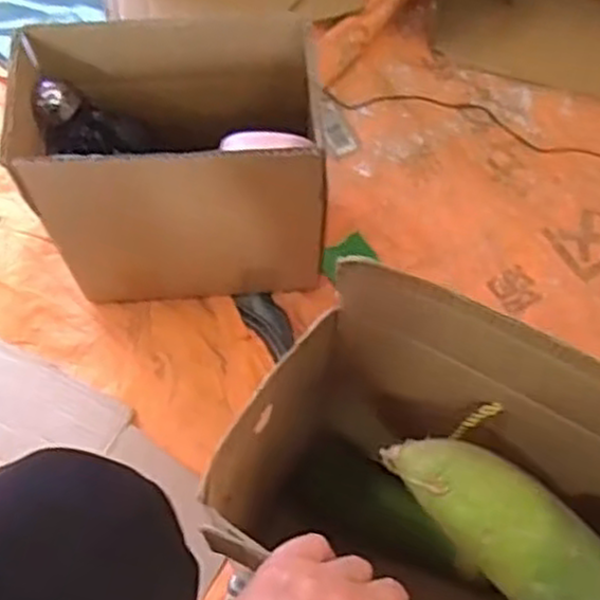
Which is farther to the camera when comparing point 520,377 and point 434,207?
point 434,207

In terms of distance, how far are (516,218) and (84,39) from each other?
51.2 cm

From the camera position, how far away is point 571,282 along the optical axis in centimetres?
89.6

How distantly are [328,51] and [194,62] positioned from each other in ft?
0.974

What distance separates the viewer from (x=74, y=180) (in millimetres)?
663

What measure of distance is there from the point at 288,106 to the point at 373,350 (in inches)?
15.08

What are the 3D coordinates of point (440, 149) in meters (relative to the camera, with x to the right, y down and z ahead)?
(0.175, -0.186, 0.995)

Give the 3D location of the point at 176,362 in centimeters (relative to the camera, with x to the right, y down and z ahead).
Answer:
(-13.1, 6.6, 83.6)

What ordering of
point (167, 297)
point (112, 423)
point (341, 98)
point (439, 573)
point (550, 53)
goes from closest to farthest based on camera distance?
point (439, 573) → point (112, 423) → point (167, 297) → point (341, 98) → point (550, 53)

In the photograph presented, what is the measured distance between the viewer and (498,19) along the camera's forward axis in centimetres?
115.0

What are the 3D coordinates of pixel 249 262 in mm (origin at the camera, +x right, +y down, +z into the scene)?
(-52, -38, 816)

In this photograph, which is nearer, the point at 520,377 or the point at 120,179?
the point at 520,377

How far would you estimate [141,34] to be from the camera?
0.736 m

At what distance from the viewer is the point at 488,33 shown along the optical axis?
45.25 inches

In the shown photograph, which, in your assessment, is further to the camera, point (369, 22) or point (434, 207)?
point (369, 22)

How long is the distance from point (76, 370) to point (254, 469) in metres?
0.393

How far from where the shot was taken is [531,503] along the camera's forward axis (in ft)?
1.327

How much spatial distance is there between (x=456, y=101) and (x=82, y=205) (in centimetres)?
53.6

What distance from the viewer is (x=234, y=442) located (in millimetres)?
441

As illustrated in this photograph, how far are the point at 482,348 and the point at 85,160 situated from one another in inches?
15.08

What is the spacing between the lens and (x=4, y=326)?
0.859 meters

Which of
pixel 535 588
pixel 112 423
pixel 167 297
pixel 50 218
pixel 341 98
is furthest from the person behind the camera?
pixel 341 98

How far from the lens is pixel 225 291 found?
2.905 ft
